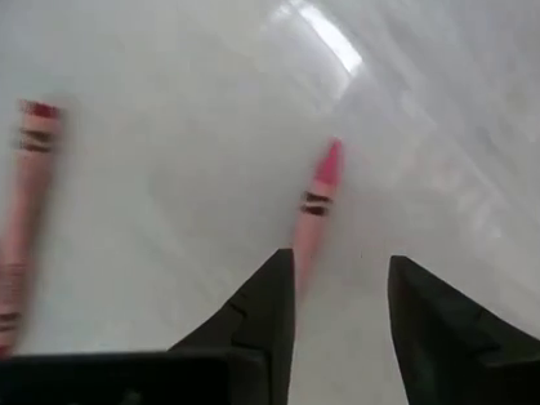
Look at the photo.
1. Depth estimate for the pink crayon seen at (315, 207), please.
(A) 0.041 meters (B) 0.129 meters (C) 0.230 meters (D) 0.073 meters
B
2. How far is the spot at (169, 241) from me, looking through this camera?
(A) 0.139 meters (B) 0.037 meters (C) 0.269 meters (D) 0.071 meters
A
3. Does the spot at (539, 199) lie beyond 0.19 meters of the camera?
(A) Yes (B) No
B
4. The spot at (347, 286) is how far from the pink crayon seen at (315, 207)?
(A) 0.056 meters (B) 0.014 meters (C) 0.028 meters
C
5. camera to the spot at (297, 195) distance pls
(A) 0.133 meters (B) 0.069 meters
A
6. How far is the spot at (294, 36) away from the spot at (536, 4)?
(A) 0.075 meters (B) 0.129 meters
A
